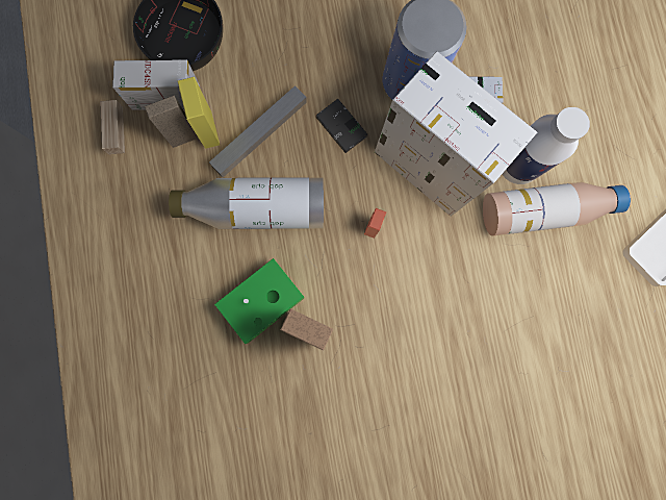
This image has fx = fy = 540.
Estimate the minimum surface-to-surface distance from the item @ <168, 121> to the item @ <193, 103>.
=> 0.005 meters
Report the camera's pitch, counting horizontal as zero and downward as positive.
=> 82 deg
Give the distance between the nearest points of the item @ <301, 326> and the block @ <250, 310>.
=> 0.005 meters
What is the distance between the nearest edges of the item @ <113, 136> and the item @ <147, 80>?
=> 0.011 meters
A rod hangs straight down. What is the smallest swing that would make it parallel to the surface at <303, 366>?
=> 90 deg
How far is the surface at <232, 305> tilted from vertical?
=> 90 deg
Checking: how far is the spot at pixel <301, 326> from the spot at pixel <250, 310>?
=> 0.106 meters
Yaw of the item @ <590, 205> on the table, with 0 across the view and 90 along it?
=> 7 deg
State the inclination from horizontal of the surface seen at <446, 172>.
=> 90 deg
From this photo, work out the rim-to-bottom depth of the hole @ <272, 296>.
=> 0.012 meters
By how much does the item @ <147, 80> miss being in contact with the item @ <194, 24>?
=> 0.009 meters
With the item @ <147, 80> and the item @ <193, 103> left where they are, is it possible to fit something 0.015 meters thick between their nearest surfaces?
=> No
